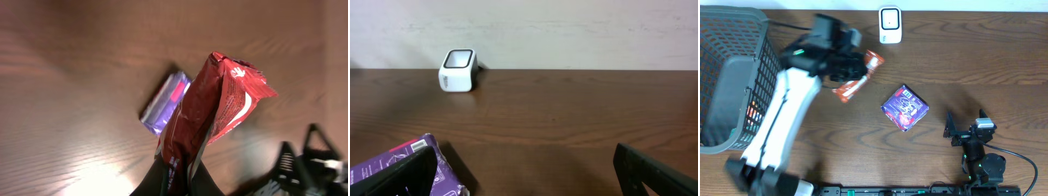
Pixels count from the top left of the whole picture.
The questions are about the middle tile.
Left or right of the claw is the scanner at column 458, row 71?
left
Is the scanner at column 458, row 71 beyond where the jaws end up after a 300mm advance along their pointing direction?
yes
